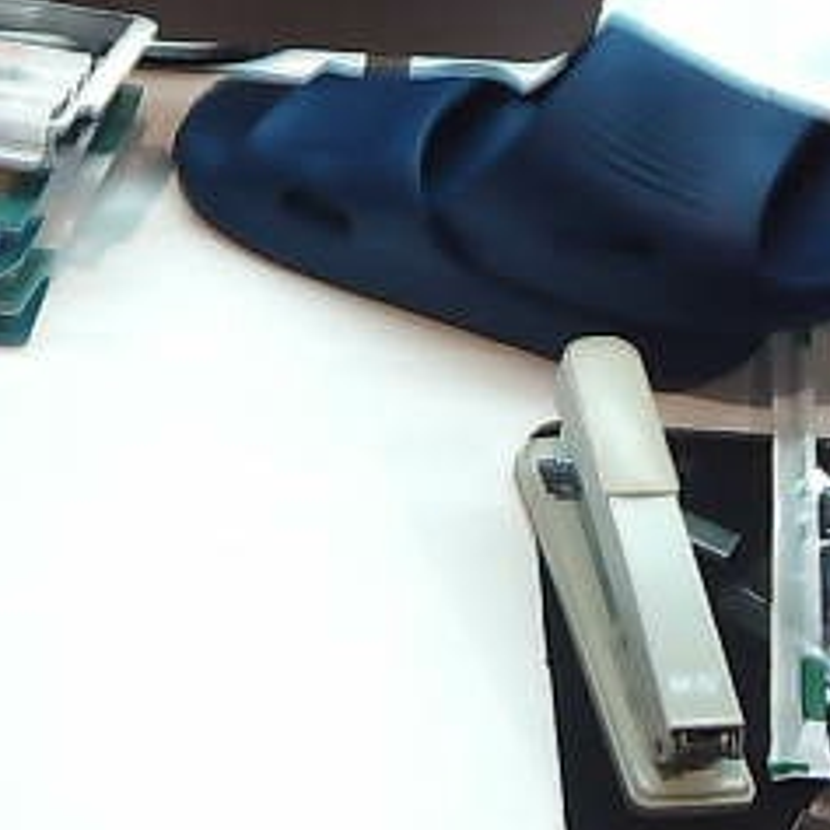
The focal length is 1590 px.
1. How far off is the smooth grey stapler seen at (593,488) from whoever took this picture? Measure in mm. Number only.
521
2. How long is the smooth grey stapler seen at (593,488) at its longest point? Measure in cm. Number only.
15.1
